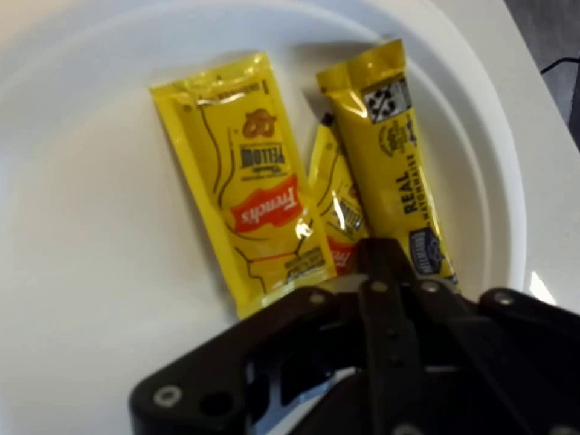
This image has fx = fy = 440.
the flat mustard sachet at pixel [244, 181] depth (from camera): 144 mm.
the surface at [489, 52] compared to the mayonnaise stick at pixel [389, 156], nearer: The mayonnaise stick at pixel [389, 156].
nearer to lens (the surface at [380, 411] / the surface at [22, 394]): The surface at [380, 411].
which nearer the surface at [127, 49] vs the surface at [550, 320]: The surface at [550, 320].
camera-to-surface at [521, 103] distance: 190 mm.
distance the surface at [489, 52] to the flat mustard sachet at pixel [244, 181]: 116 mm.
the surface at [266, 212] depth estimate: 148 mm.
